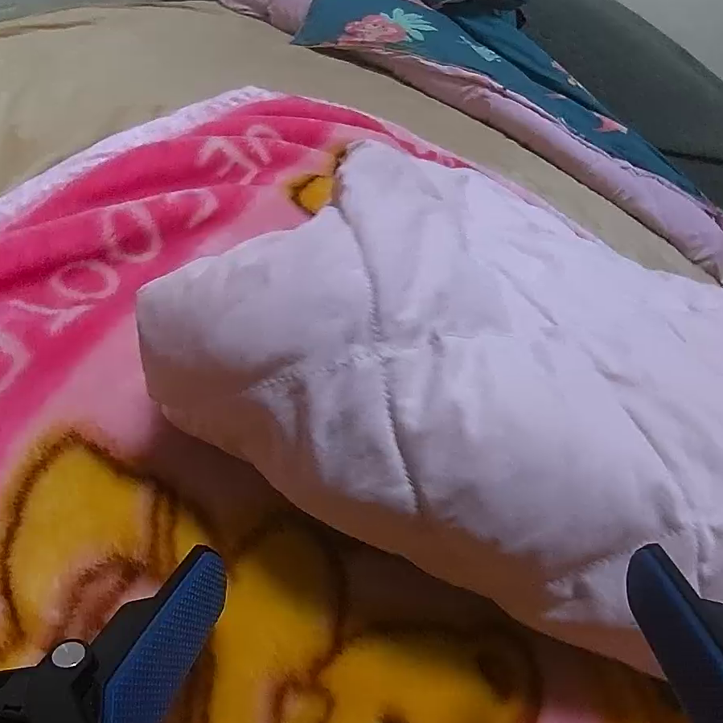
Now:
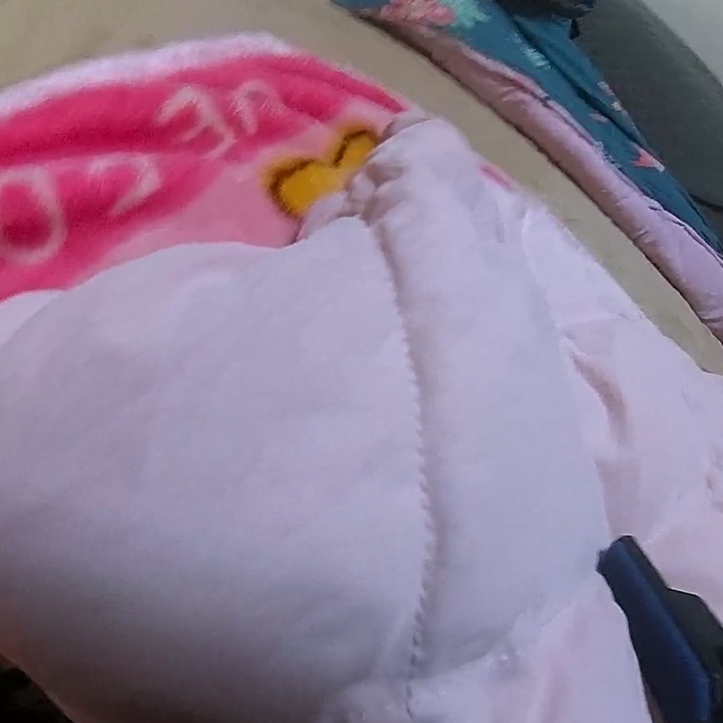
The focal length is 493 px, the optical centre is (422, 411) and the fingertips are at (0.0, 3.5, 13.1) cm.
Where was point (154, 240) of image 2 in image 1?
[223, 240]
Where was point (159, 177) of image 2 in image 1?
[216, 199]
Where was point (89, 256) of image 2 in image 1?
[182, 254]
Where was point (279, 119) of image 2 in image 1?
[284, 151]
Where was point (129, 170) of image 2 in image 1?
[195, 197]
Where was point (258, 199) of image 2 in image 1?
[288, 206]
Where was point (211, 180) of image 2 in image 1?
[251, 198]
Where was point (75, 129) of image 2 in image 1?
[140, 177]
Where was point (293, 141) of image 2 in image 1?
[299, 164]
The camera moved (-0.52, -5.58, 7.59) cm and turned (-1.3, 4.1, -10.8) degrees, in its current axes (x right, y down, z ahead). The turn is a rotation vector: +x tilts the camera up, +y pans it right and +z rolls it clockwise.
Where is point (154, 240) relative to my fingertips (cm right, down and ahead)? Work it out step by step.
Match in image 1: (223, 240)
Lens distortion: too large to triangulate
Depth ≈ 15.8 cm
Right of the camera ≈ -10.1 cm
Down from the camera ≈ -6.4 cm
Offset = (right, down, depth) − fingertips = (-10.1, -6.4, 15.8) − (0.0, 3.5, 13.1) = (-10.1, -9.9, 2.7) cm
Between the fingers? no
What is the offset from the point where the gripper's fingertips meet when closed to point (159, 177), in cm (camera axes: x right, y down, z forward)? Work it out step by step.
Match in image 1: (216, 199)
Lens distortion: too large to triangulate
Depth ≈ 17.0 cm
Right of the camera ≈ -11.1 cm
Down from the camera ≈ -9.9 cm
Offset = (right, down, depth) − fingertips = (-11.1, -9.9, 17.0) − (0.0, 3.5, 13.1) = (-11.1, -13.4, 3.9) cm
Between the fingers? no
